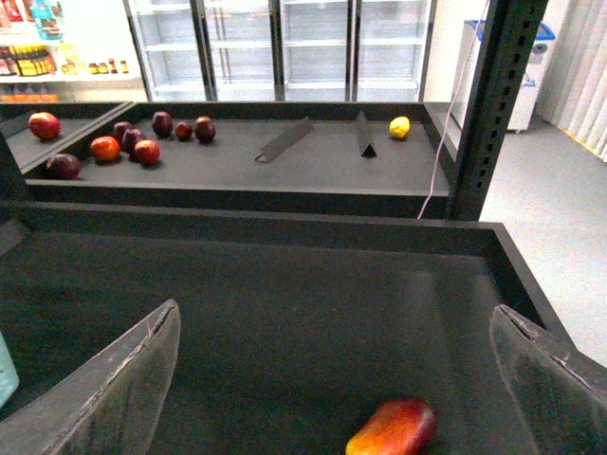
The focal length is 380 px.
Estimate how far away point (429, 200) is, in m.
0.841
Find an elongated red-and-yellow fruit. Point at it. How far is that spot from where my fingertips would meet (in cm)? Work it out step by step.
Where the fingertips would meet: pixel (333, 316), depth: about 10.0 cm
Elongated red-and-yellow fruit: pixel (393, 429), depth: about 43.2 cm
Ahead = object depth - fingertip depth = 43.2 - 10.0 = 33.2 cm
Right of the fingertips: about 9.5 cm
Down from the fingertips: about 20.6 cm
Distance = sqrt(ahead^2 + right^2 + down^2) = sqrt(33.2^2 + 9.5^2 + 20.6^2) = 40.2 cm
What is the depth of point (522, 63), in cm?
60.4
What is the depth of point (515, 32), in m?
0.582
